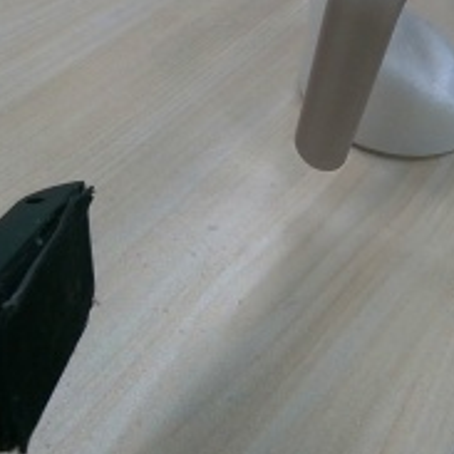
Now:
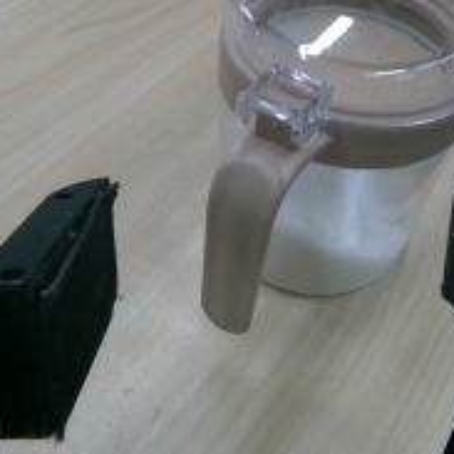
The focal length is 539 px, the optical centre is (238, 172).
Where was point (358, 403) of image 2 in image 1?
[445, 255]
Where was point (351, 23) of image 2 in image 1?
out of view
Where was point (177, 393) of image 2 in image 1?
[261, 233]
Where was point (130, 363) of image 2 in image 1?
[213, 204]
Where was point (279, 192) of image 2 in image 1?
out of view
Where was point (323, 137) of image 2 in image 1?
out of view
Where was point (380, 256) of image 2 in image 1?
out of view
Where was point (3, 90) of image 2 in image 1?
out of view
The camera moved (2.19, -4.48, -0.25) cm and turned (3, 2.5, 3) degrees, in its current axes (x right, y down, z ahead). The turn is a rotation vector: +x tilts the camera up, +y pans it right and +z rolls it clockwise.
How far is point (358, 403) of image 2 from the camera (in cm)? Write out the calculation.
In image 1: (445, 255)
Lens distortion: small
Without the rotation = (445, 255) rotated by (-3, -2.5, -3) degrees = (425, 272)
Shift in y = 272 - 403 = -131 px
Pixels from centre = 272 - 172 = 100 px
Depth = (focal length · move down - pixels from centre · move ahead) / shift = (539 · (-4.48) - 100 · (-0.25)) / (-131) = (-2414.72 - (-25)) / (-131) = -2389.72 / (-131) = 18.2 cm
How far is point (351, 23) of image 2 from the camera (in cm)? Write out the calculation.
In image 1: out of view, so can't triangulate
Depth ≈ 17.7 cm
